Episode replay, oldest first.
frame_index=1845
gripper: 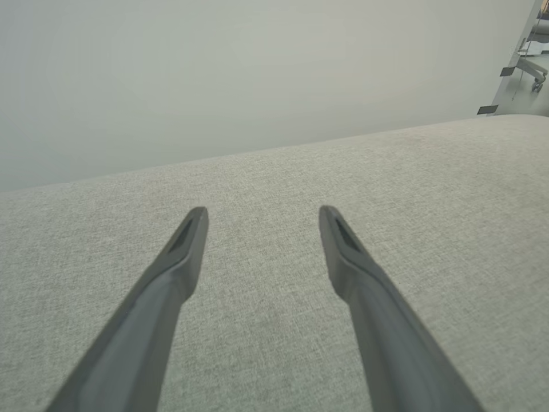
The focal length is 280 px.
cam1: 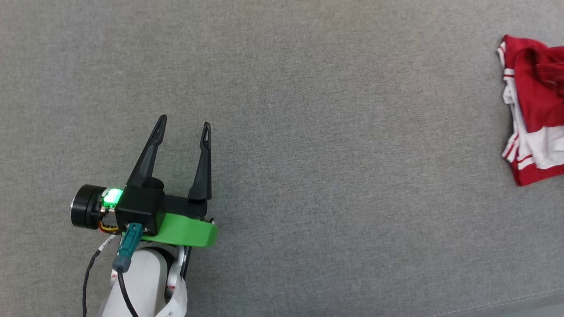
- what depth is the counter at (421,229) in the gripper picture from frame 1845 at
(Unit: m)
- The depth is 0.210 metres.
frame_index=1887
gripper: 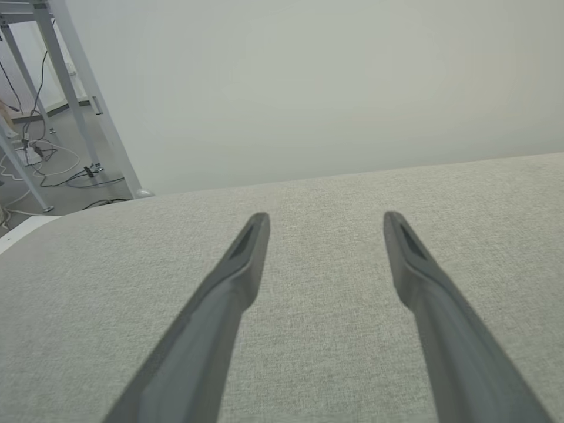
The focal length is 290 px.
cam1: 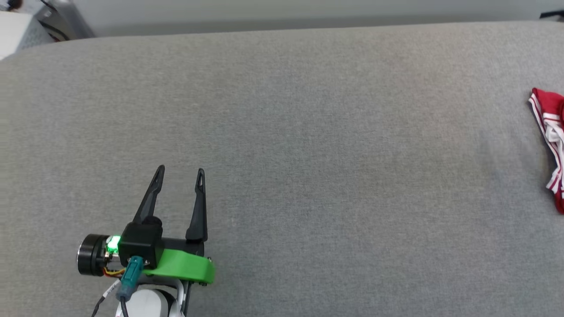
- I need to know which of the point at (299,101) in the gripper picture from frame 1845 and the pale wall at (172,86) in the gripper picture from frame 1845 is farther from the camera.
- The point at (299,101) in the gripper picture from frame 1845 is further.
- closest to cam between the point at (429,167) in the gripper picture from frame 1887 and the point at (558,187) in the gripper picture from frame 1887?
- The nearer one is the point at (558,187) in the gripper picture from frame 1887.
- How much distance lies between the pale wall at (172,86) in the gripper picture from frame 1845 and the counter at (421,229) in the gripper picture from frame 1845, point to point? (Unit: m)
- Just about 0.430 metres.
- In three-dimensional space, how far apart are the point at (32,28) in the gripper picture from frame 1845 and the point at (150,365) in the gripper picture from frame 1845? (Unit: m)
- About 0.516 metres, straight-line.
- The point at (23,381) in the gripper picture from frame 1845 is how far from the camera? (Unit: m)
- Estimated at 0.115 metres.
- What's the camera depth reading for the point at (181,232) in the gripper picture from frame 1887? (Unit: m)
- Its depth is about 0.324 metres.
